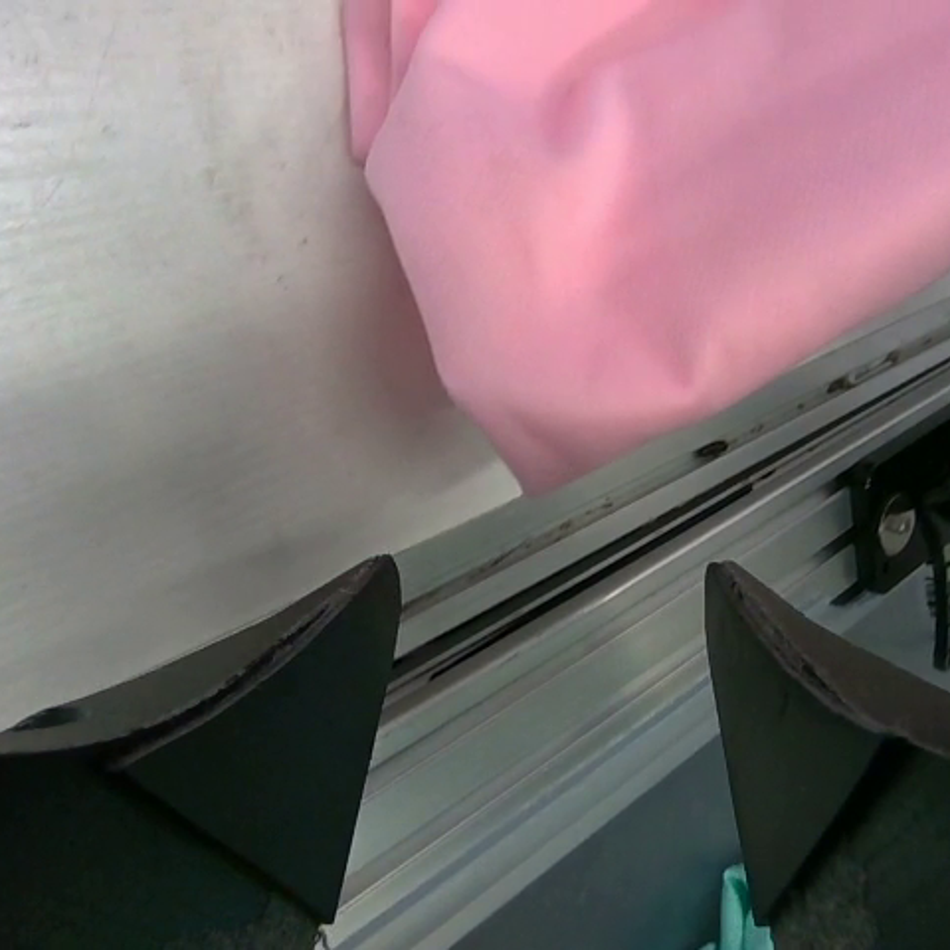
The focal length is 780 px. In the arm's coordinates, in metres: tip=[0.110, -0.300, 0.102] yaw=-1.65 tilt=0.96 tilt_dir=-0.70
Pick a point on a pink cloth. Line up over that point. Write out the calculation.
Pink cloth: pixel (648, 198)
Spot straight below the gripper: (367, 506)
Offset right in the picture ≈ 0.032 m
Offset up in the picture ≈ 0.075 m
Picture right, in the arm's axes = (cos(yaw), sin(yaw)) = (cos(-1.65), sin(-1.65)) = (-0.079, -0.997)
Picture up, in the arm's axes = (-sin(yaw), cos(yaw)) = (0.997, -0.079)
Move = offset right · picture right + offset up · picture up = 0.032 · (-0.079, -0.997) + 0.075 · (0.997, -0.079) = (0.072, -0.038) m
Target = tip + move = (0.110, -0.300) + (0.072, -0.038) = (0.182, -0.338) m
Distance to move = √(0.072² + (-0.038)²) = 0.081 m
Already lined up (within 0.02 m)? 0.081 ≥ 0.02, so no
